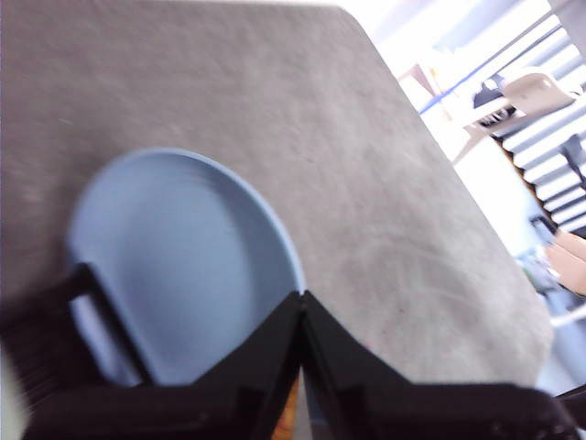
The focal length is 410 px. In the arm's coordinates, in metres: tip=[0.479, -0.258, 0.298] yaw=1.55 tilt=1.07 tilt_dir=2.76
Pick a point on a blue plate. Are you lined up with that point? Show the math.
Blue plate: pixel (175, 266)
Where the gripper would land if it went straight down: (103, 435)
Offset right in the picture ≈ 0.006 m
Offset up in the picture ≈ 0.102 m
Picture right, in the arm's axes = (cos(yaw), sin(yaw)) = (cos(1.55), sin(1.55)) = (0.021, 1.000)
Picture up, in the arm's axes = (-sin(yaw), cos(yaw)) = (-1.000, 0.021)
Move = offset right * picture right + offset up * picture up = 0.006 * (0.021, 1.000) + 0.102 * (-1.000, 0.021) = (-0.102, 0.008) m
Target = tip + move = (0.479, -0.258) + (-0.102, 0.008) = (0.377, -0.250) m
Length of the move = sqrt((-0.102)^2 + 0.008^2) = 0.102 m
Lined up (within 0.02 m)? 0.102 >= 0.02, so no
